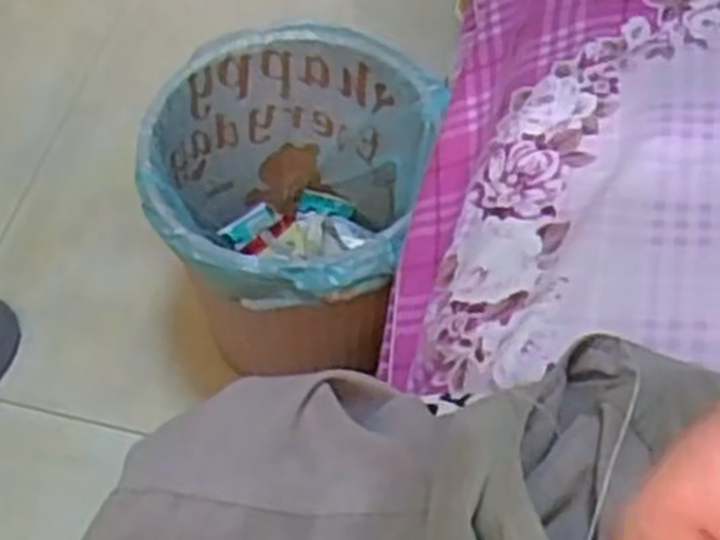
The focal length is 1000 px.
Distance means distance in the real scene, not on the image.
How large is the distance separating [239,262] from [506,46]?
251 millimetres

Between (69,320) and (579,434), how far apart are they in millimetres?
766

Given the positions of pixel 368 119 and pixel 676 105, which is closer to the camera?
pixel 676 105

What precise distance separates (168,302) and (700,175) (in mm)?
611

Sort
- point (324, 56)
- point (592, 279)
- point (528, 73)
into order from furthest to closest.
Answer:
point (324, 56) → point (528, 73) → point (592, 279)

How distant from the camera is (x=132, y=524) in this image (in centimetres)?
37.2

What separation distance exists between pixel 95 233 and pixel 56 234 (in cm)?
4.4

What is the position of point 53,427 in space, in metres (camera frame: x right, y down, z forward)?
(-0.297, 0.153, 0.961)

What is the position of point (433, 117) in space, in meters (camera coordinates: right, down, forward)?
(0.062, -0.129, 0.841)

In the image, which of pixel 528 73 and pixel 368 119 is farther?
pixel 368 119

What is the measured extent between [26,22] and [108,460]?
627mm

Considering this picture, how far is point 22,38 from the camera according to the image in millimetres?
1257

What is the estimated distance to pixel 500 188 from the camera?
0.607 meters

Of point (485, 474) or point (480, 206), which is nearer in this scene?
point (485, 474)

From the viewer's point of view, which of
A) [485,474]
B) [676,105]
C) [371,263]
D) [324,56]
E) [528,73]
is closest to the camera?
[485,474]

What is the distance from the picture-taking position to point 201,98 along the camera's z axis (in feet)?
2.883

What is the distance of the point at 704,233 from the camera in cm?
55.4

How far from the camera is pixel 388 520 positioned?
0.352 metres

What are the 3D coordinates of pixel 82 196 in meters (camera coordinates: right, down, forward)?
(-0.313, -0.084, 1.119)

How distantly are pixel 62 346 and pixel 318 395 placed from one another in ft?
2.313

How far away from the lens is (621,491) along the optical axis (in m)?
0.360

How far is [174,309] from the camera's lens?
3.366ft

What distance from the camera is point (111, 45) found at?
126.4 centimetres
